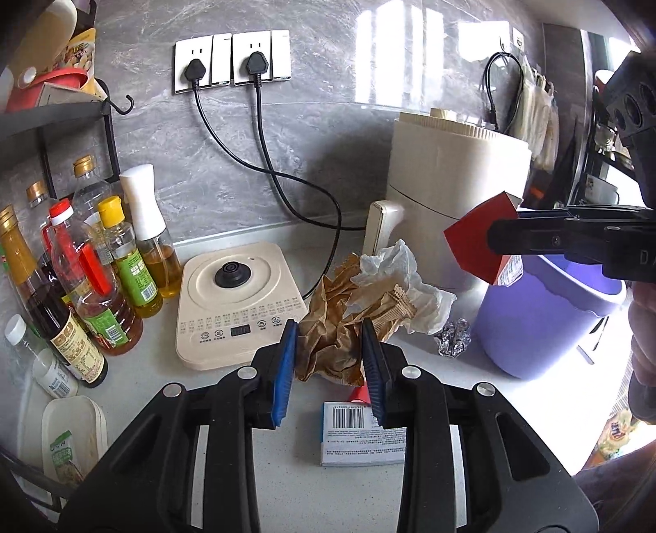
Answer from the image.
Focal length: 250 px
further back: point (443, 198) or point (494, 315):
point (443, 198)
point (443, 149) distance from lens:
10.3 in
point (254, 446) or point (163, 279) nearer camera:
point (254, 446)
